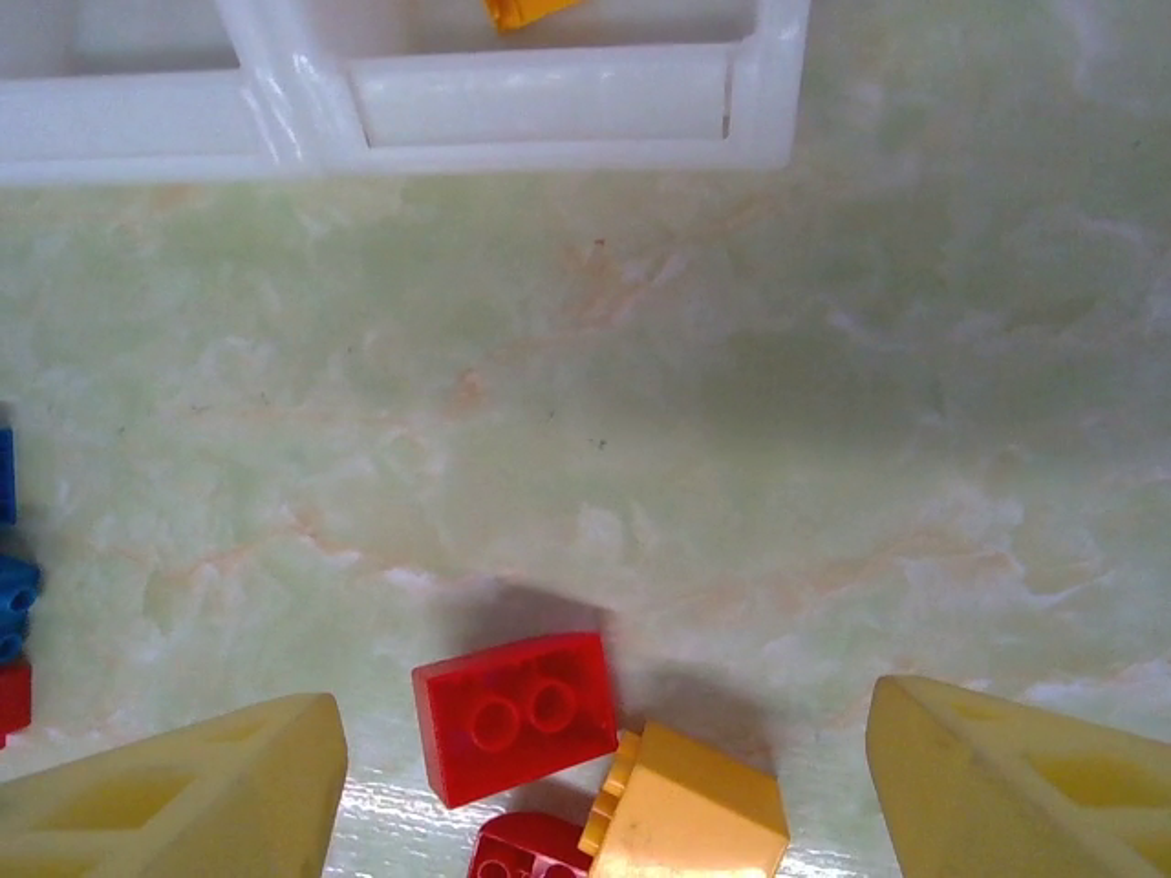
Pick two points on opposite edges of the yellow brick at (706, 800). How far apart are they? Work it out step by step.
Physical size ≈ 4.7 cm
Opposite edges: (595, 800), (780, 800)
Size in the image = 780 − 595 = 185 px
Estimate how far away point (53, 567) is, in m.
0.232
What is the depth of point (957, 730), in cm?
7.3
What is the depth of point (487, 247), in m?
0.211
